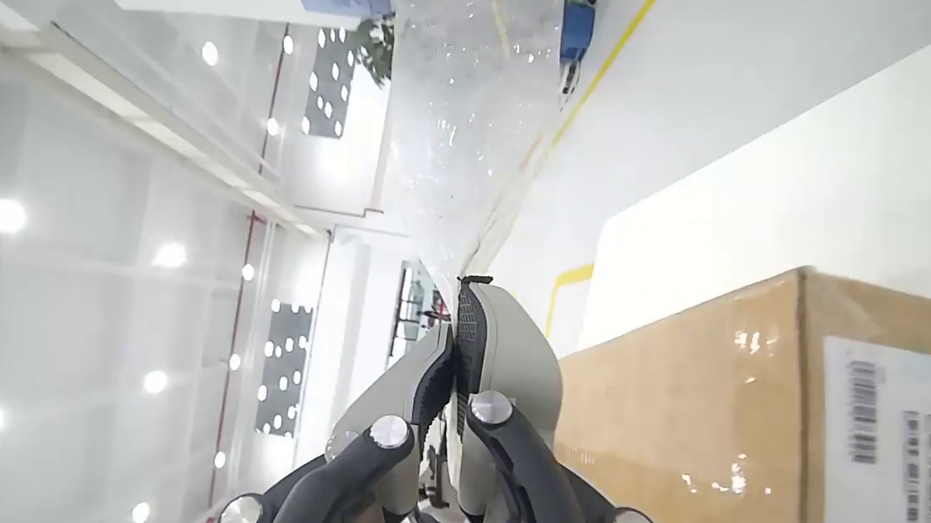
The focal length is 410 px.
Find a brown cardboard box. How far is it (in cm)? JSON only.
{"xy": [693, 419], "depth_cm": 17.5}
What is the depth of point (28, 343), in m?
3.100
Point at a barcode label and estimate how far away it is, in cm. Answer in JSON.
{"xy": [859, 371], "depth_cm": 12.4}
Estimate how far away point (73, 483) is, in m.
3.481
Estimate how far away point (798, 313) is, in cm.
12.9
